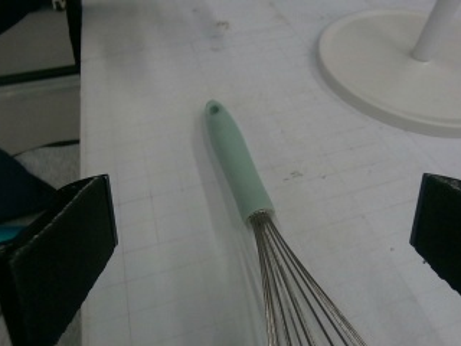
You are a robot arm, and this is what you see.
<question>What's the minimum gripper opening that fits around the handle @ 251,198? Spell it out.</question>
<answer>two centimetres</answer>
